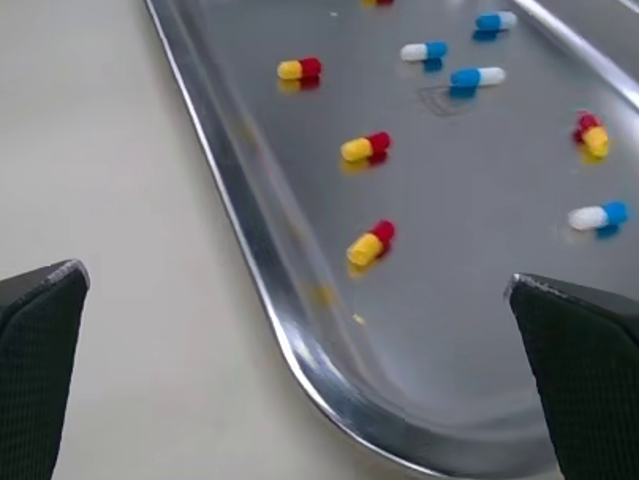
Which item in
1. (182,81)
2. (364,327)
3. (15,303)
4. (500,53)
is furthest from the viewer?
(500,53)

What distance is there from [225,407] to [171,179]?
0.091 m

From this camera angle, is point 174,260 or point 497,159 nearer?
point 174,260

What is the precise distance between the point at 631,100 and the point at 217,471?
23.3 cm

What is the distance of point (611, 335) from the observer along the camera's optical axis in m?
0.080

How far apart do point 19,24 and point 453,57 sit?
203mm

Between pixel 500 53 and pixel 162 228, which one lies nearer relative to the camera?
pixel 162 228

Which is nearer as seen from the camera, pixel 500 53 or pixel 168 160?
pixel 168 160

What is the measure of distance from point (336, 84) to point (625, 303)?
0.646 feet

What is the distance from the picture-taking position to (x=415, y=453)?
0.135 meters

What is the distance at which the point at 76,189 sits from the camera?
0.207m

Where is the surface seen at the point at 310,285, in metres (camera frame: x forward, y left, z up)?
(0.188, 0.003, -0.014)

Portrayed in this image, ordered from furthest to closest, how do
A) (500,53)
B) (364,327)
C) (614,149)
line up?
(500,53) → (614,149) → (364,327)

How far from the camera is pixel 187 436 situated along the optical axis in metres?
0.150

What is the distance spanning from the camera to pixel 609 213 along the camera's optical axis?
0.719ft

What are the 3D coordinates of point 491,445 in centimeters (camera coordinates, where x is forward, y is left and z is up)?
(13.7, -3.7, -4.5)

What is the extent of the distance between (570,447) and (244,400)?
0.292ft

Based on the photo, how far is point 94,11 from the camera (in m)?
0.289

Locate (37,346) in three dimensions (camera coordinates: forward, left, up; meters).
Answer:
(0.074, 0.036, -0.013)

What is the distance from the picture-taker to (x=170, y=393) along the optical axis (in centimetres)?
15.7

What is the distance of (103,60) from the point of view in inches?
10.29

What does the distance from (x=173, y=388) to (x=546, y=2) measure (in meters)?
0.271

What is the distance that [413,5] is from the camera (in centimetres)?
31.7
